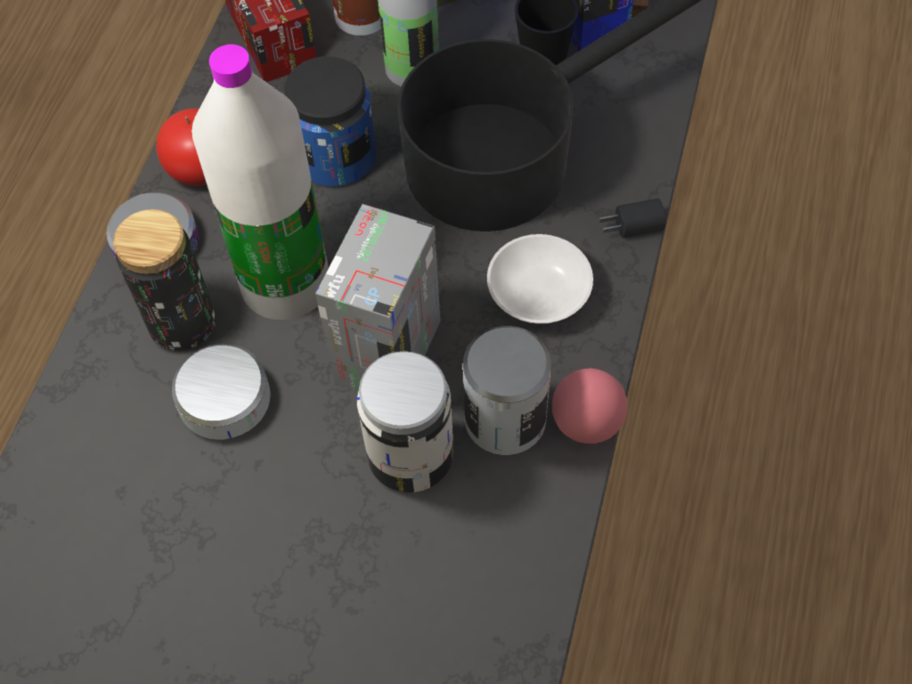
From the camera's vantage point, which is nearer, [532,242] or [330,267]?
[330,267]

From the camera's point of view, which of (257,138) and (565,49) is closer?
(257,138)

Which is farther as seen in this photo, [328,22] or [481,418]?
[328,22]

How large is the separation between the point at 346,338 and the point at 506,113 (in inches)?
14.56

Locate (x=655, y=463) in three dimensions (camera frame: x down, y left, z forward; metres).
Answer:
(0.204, -0.335, 2.119)

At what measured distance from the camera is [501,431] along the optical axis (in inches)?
42.74

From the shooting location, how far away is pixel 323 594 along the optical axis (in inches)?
42.12

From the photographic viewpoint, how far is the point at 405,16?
126.1 centimetres

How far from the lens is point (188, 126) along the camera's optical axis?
1.24m

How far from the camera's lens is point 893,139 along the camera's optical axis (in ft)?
8.06

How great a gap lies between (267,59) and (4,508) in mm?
535

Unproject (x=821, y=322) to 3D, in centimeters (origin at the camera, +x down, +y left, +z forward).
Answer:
(-3.4, -65.3, 225.0)

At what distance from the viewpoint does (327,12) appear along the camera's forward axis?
1411 mm

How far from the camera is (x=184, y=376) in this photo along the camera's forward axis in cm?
113.9

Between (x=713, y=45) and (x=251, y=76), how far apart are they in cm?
179.9

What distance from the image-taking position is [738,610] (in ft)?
6.52

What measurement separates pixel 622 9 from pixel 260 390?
1.867 feet

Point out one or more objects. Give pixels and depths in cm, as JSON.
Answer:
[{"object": "ball", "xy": [590, 405], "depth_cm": 108.4}]
